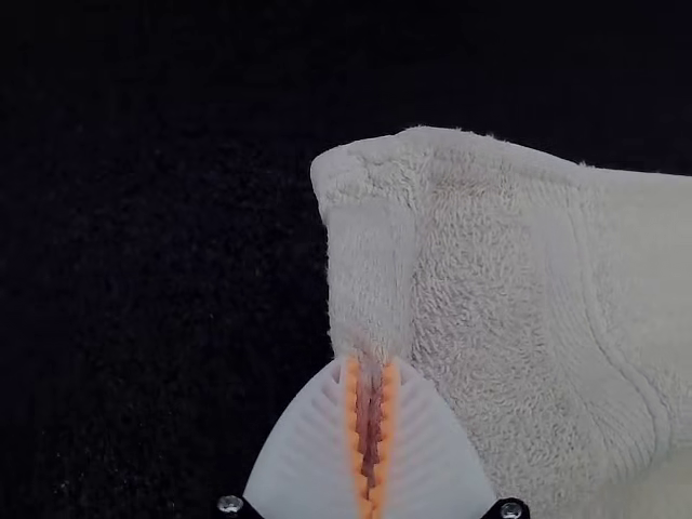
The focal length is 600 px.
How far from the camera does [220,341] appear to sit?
0.172 meters

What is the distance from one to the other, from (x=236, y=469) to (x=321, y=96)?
5.13 inches

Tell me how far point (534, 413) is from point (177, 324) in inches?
4.18

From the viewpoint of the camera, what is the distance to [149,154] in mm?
190

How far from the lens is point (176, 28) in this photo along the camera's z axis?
0.212 m

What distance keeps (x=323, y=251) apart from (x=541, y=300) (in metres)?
0.069

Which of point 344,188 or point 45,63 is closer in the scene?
point 344,188

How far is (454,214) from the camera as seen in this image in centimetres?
16.1

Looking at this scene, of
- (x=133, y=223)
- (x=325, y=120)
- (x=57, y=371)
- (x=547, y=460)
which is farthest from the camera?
(x=325, y=120)

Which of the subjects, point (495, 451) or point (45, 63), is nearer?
point (495, 451)

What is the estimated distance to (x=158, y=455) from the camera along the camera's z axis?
157mm

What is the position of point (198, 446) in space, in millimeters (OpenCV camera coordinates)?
(-52, 51, 160)

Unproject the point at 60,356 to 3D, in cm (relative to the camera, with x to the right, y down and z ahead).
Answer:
(-10.1, 2.7, 16.2)

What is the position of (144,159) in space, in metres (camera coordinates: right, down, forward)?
(-0.081, -0.038, 0.189)

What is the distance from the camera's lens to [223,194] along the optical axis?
0.618 ft

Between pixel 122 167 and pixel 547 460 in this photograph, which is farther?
pixel 122 167

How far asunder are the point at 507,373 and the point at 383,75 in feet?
0.405

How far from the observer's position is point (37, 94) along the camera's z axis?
0.639 feet

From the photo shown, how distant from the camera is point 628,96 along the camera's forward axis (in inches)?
8.98

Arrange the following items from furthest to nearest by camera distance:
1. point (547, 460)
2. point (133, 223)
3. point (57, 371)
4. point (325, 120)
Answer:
point (325, 120) > point (133, 223) > point (57, 371) > point (547, 460)

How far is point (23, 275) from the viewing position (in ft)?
0.556

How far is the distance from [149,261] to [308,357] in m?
0.059

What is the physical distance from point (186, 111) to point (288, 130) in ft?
0.127
